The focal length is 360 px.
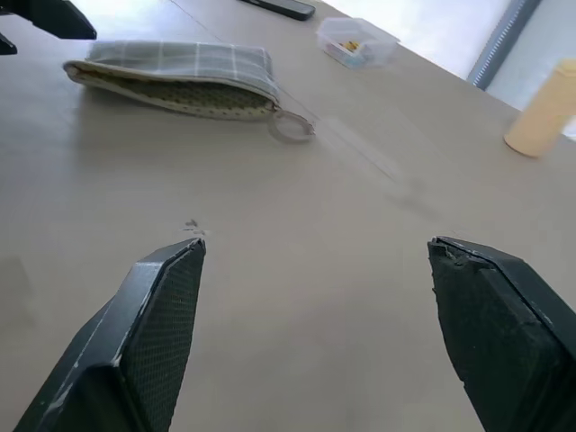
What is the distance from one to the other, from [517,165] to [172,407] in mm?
525

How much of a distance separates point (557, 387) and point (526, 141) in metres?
0.532

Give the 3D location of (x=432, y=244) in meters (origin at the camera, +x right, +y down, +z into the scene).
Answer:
(0.042, 0.008, 0.099)

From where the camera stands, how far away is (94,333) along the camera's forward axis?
60 millimetres

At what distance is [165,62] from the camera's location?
1.242 feet

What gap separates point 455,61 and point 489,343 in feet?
3.135

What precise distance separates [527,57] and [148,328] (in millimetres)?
1001

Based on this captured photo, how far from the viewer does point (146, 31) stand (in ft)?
1.679

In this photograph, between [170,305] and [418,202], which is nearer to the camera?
[170,305]

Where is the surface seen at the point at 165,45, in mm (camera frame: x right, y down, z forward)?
(-134, -193, 401)

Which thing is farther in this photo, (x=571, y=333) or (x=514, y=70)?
(x=514, y=70)

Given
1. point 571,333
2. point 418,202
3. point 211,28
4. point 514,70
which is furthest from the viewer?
point 514,70

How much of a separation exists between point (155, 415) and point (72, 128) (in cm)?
33.0

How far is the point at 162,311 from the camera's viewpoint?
7.0 centimetres

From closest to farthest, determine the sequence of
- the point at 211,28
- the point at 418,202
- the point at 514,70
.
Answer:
the point at 418,202 → the point at 211,28 → the point at 514,70

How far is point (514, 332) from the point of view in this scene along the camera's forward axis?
62 mm

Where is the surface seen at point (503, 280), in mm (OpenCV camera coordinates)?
(43, 13, 69)

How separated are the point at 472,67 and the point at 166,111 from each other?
0.776 metres

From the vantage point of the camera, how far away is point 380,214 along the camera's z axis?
323 millimetres

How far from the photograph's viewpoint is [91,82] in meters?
0.347

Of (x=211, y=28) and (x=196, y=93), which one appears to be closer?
(x=196, y=93)

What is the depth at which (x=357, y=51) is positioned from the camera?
0.559 metres

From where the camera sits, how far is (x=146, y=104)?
1.229 feet
